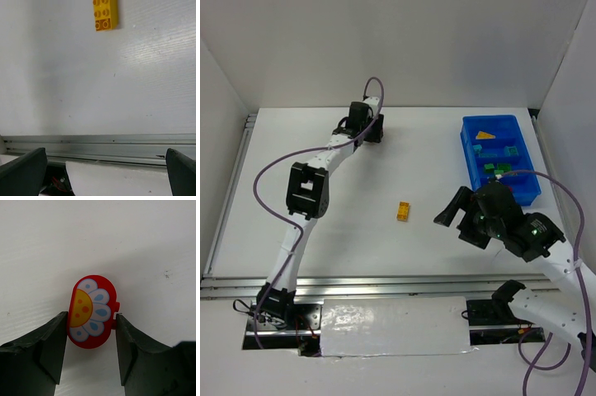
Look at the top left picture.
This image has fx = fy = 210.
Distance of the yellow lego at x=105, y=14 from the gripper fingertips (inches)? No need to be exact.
The yellow lego at x=105, y=14 sits 10 in from the gripper's fingertips.

